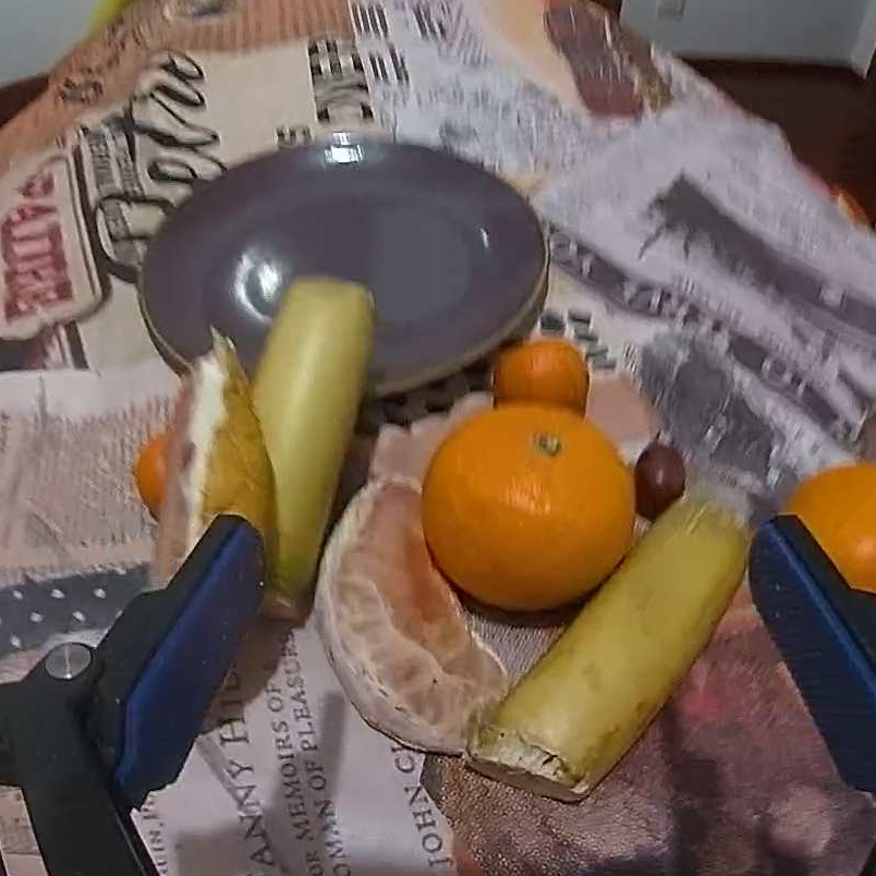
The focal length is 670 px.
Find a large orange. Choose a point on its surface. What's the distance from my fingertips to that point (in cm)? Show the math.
Where the fingertips would meet: at (509, 517), depth ≈ 13.1 cm
Large orange: at (528, 493), depth ≈ 18.6 cm
Forward = object depth - fingertip depth = 18.6 - 13.1 = 5.5 cm
Right of the fingertips ≈ 0.5 cm
Down from the fingertips ≈ 0.8 cm
Total distance = √(forward² + right² + down²) = √(5.5² + 0.5² + 0.8²) = 5.6 cm
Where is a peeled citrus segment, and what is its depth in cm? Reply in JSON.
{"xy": [408, 659], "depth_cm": 17.1}
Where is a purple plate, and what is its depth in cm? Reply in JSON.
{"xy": [450, 256], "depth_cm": 32.6}
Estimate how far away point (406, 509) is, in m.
0.22
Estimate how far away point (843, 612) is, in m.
0.08
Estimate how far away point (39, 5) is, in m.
1.05
